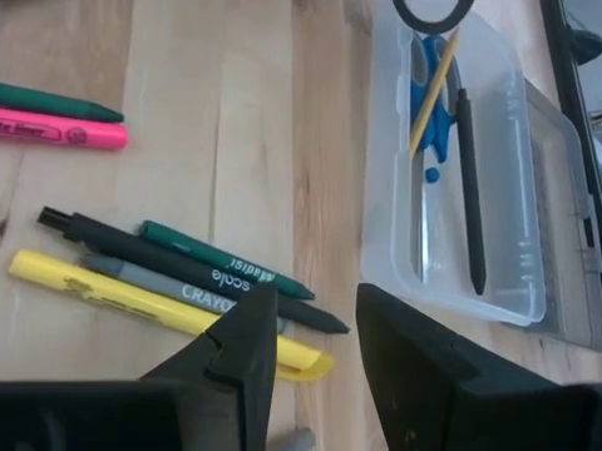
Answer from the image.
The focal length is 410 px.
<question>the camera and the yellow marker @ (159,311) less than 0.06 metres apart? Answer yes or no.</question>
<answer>no</answer>
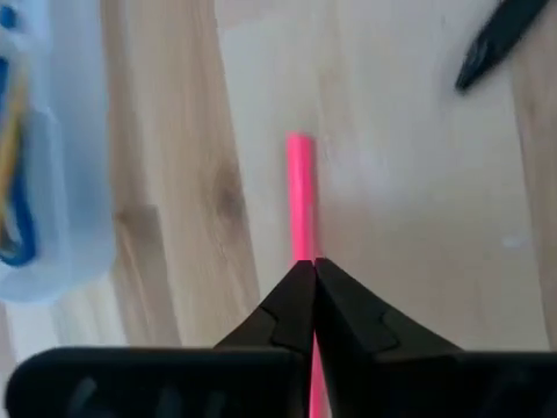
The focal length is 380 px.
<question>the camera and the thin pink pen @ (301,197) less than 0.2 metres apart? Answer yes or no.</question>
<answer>yes</answer>
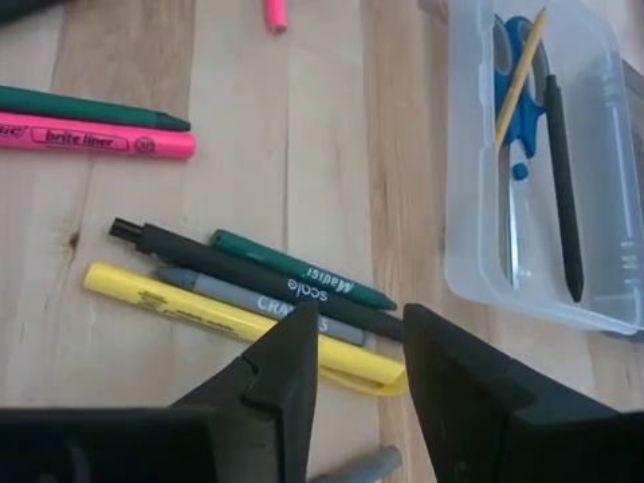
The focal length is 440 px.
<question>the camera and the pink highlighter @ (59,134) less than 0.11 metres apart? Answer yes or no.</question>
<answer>no</answer>
